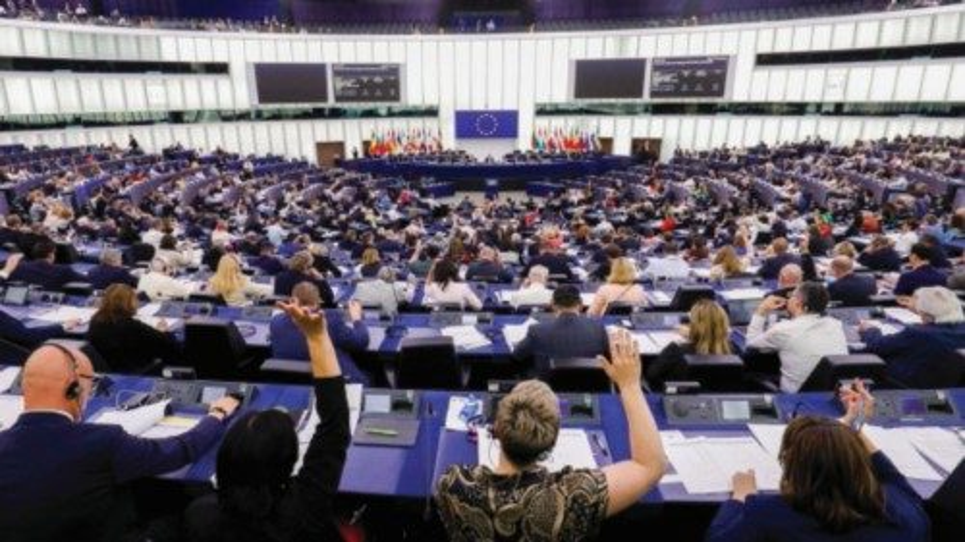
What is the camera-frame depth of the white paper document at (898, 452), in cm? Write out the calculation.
Edges: (864, 426), (942, 479)
Physical size parallel to the image plane ≈ 47.8 cm
Size in pixels = √((942 - 864)² + (479 - 426)²) = 94 px
Focal length ≈ 590 px
Depth = focal length × physical size / size in pixels = 590 × 47.8 / 94 = 300.0 cm
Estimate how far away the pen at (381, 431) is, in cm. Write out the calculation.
Edges: (364, 430), (398, 433)
Physical size parallel to the image plane ≈ 18.3 cm
Size in pixels = √((398 - 364)² + (433 - 430)²) = 34 px
Depth = focal length × physical size / size in pixels = 590 × 18.3 / 34 = 317.6 cm
